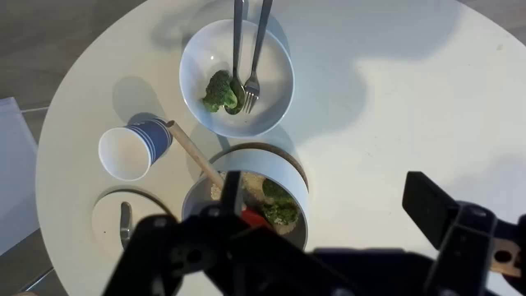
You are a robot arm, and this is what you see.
To set a cup down as far from the blue paper cup as possible, which side of the image should it go on, left or right? right
Between saying the blue paper cup is on the photo's right and saying it is on the photo's left, which is the mistake, the first or the second? the first
If you faced the camera, which of your ears, left or right, would be nearer to the handle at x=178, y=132? right
